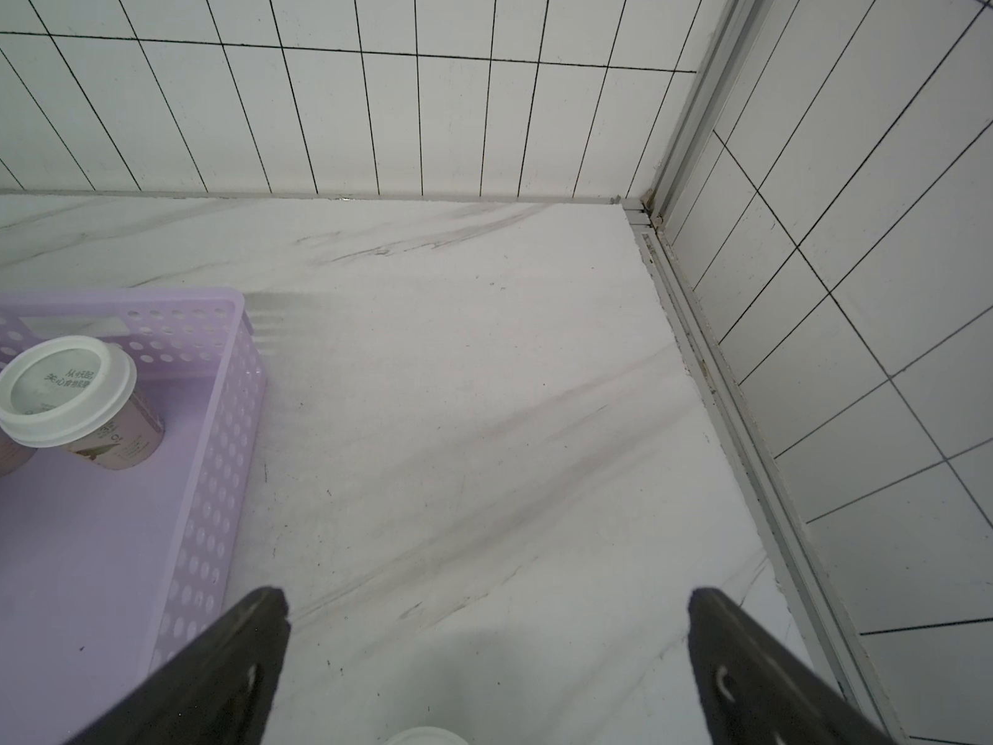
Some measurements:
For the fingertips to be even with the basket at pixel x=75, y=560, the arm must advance 13 cm.
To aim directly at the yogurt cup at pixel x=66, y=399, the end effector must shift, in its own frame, down.
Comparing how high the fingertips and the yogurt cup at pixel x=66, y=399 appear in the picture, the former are lower.
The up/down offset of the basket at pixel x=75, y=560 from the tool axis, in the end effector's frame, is 14 cm down.
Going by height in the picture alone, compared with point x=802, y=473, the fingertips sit lower.
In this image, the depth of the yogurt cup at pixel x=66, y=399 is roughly 27 cm.
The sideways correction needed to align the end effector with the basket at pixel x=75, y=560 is 27 cm left.
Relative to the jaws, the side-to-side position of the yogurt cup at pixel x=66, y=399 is 27 cm left.
